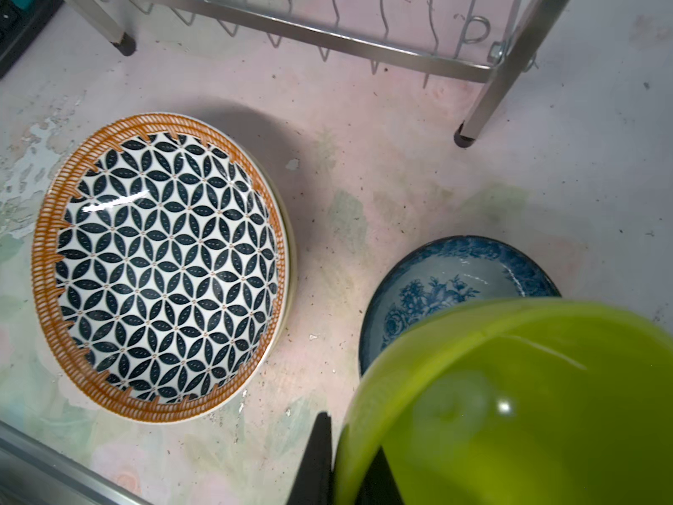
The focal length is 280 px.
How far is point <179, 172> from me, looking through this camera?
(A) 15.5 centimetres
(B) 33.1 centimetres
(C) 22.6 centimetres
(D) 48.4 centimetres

(C)

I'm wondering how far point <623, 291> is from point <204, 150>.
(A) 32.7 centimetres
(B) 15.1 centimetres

(A)

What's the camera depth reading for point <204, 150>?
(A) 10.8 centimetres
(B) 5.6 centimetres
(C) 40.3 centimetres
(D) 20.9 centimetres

(D)

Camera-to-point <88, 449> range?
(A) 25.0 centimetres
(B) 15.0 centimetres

(A)

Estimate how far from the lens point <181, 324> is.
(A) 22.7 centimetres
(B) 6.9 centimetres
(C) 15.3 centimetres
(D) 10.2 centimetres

(A)

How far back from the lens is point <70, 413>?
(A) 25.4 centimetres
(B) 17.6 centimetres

(A)

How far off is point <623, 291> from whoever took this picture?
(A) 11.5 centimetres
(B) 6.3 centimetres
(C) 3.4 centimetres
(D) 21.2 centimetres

(D)

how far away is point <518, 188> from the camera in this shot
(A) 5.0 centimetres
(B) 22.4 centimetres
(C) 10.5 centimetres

(B)

